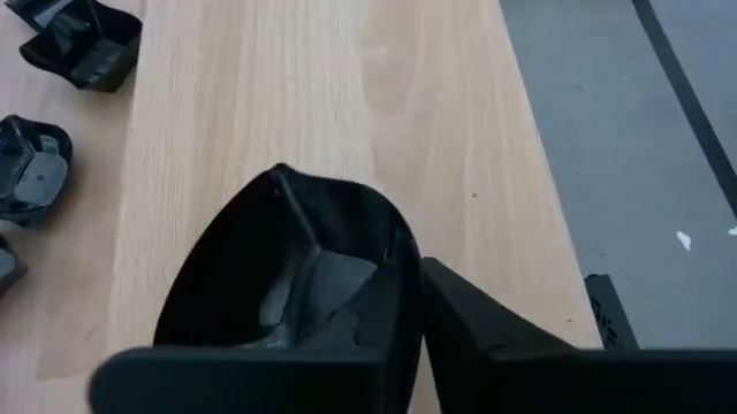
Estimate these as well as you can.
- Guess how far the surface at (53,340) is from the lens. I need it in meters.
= 0.289
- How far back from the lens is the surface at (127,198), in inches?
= 6.7
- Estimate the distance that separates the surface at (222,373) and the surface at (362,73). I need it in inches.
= 7.1
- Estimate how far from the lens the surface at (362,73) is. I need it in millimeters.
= 192
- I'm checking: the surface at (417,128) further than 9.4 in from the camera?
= Nope
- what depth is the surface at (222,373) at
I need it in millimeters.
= 36
